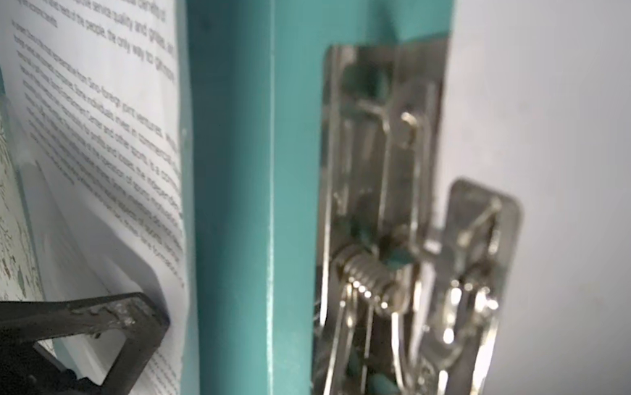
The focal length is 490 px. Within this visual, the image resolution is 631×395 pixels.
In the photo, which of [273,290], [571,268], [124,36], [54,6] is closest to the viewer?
[571,268]

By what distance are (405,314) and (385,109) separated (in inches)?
1.13

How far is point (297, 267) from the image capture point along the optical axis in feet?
0.308

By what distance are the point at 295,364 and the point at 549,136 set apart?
70mm

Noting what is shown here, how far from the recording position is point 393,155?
0.070 metres

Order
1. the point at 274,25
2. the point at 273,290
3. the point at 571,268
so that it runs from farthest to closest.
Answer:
the point at 273,290
the point at 274,25
the point at 571,268

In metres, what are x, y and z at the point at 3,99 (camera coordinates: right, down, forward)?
(-0.157, -0.045, 0.256)

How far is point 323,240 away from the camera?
8.1cm

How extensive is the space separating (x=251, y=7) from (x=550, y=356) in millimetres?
65

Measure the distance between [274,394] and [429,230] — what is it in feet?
0.211

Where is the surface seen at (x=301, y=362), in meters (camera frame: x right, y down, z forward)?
(-0.003, 0.033, 0.101)

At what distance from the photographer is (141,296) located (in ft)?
0.513

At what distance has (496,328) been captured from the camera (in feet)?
0.205

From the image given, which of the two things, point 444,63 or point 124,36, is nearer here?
point 444,63

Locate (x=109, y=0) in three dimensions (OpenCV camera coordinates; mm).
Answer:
(-49, -43, 125)

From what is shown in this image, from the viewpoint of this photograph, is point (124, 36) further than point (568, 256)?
Yes

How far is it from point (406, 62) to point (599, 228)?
0.098 feet

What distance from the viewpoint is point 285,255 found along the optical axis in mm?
95

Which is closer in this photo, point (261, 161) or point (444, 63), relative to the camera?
point (444, 63)

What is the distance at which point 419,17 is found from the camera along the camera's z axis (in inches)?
2.43

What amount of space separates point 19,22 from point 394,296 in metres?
0.196

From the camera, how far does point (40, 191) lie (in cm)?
24.7

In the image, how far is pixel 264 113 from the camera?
87mm
